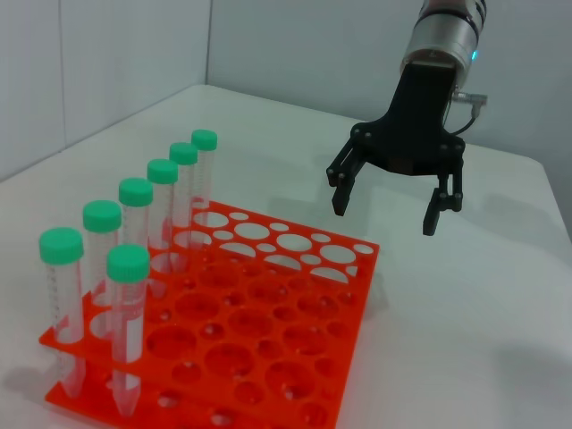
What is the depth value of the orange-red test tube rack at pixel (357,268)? 16.5 in.
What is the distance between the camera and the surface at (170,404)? 13.1 in.
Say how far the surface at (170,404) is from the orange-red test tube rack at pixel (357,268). 6.7 in.
